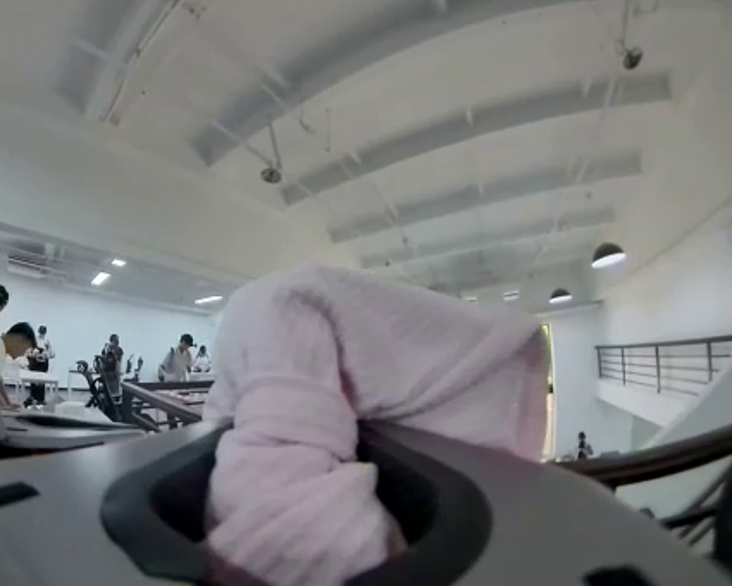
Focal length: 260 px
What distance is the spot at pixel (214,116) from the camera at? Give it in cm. 193.7 centimeters.
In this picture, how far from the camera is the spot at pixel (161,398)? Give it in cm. 124.7 centimeters.
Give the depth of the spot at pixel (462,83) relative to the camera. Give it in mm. 2194 millimeters.
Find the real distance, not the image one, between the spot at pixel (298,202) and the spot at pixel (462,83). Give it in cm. 259.0 centimeters.
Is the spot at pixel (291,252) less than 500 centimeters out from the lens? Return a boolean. True
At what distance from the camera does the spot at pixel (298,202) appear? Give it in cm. 365.7 centimeters.
